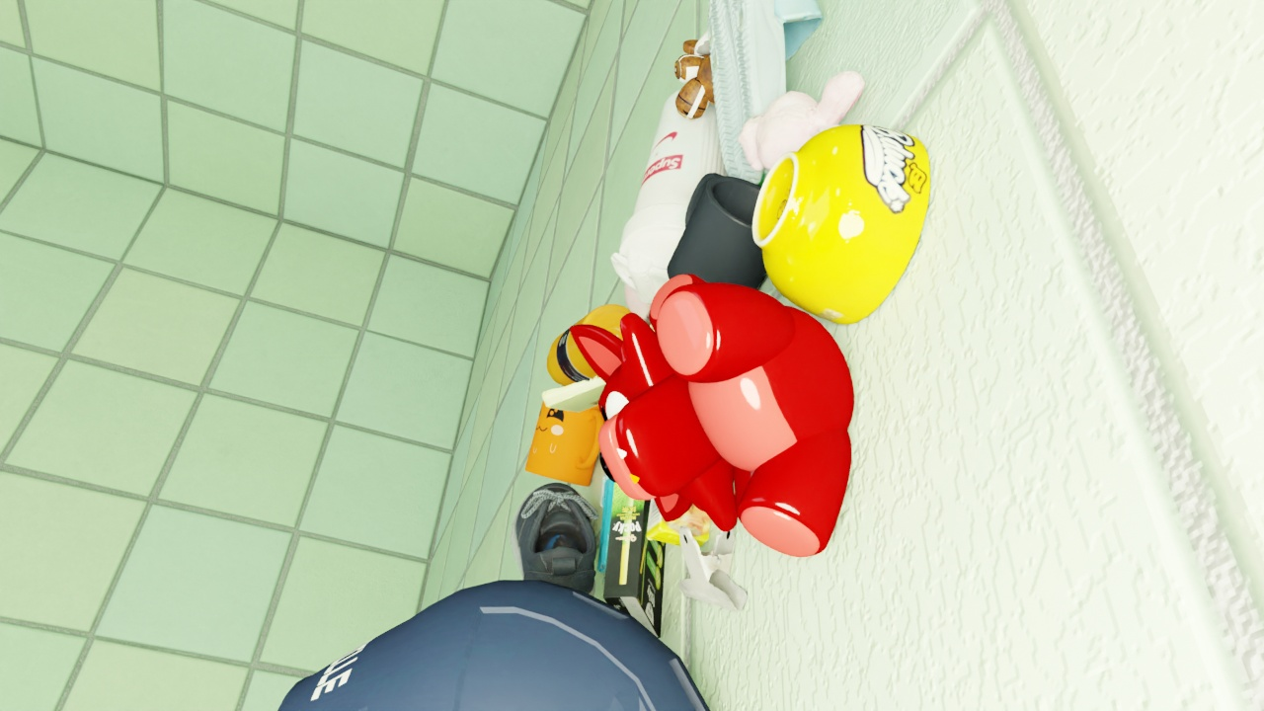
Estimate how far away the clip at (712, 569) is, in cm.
61.9
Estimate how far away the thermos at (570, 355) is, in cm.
107.8
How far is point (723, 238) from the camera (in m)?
0.658
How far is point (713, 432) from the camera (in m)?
0.478
